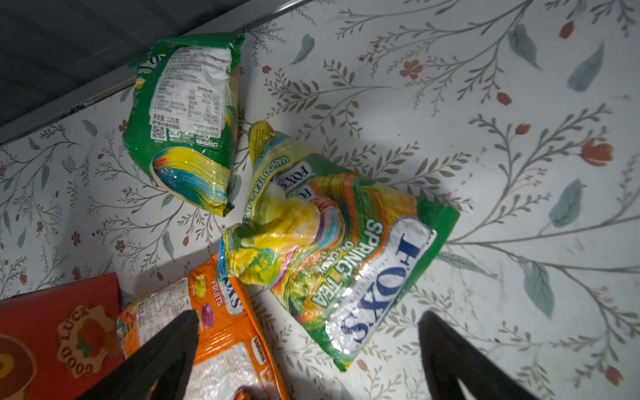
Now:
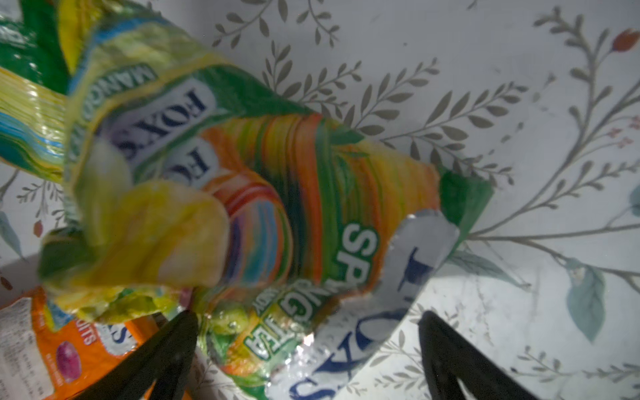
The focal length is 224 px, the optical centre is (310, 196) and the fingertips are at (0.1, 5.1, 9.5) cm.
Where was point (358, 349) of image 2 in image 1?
[379, 293]
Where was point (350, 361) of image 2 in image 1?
[374, 301]
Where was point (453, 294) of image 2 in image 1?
[445, 282]
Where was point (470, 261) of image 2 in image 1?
[453, 259]
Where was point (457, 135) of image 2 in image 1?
[434, 181]
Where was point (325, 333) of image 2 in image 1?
[360, 282]
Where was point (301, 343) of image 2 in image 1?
[347, 289]
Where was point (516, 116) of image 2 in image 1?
[467, 170]
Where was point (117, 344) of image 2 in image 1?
[233, 308]
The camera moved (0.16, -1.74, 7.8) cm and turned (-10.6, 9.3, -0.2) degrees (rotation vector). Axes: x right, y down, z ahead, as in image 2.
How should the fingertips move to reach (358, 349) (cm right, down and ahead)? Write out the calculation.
Match in image 1: (379, 293)
Lens distortion: small
Without the rotation = (379, 293) rotated by (10.6, -9.3, 0.2) degrees = (338, 245)
Shift in y = 245 - 349 = -104 px
Pixels from centre = 245 - 196 = 49 px
Depth = (focal length * move down - pixels from centre * move ahead) / shift = (224 * (-1.74) - 49 * 7.8) / (-104) = (-389.76 - 382.2) / (-104) = -771.96 / (-104) = 7.4 cm
Right of the camera ~ 1.6 cm
Down from the camera ~ 4.7 cm
From the fingertips = (right, down, depth) - fingertips = (1.6, 4.7, 7.4) - (0.1, 5.1, 9.5) = (1.5, -0.4, -2.1) cm
Between the fingers? maybe
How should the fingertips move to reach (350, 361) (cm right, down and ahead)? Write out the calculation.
Match in image 1: (374, 301)
Lens distortion: small
Without the rotation = (374, 301) rotated by (10.6, -9.3, 0.2) degrees = (333, 252)
Shift in y = 252 - 361 = -109 px
Pixels from centre = 252 - 196 = 56 px
Depth = (focal length * move down - pixels from centre * move ahead) / shift = (224 * (-1.74) - 56 * 7.8) / (-109) = (-389.76 - 436.8) / (-109) = -826.56 / (-109) = 7.6 cm
Right of the camera ~ 1.4 cm
Down from the camera ~ 5.2 cm
From the fingertips = (right, down, depth) - fingertips = (1.4, 5.2, 7.6) - (0.1, 5.1, 9.5) = (1.3, 0.1, -1.9) cm
Between the fingers? yes
